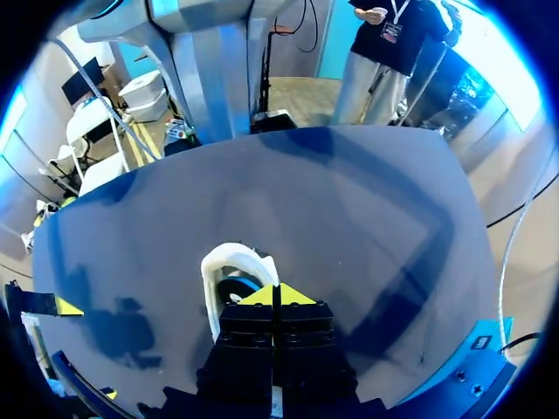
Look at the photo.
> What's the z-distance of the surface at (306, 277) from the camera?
About 25.6 cm.
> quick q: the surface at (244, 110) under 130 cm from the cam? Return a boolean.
True
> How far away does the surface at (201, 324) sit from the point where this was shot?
About 21.7 cm.
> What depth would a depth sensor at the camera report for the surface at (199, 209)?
About 28.4 cm.
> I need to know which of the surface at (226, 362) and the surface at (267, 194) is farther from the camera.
The surface at (267, 194).
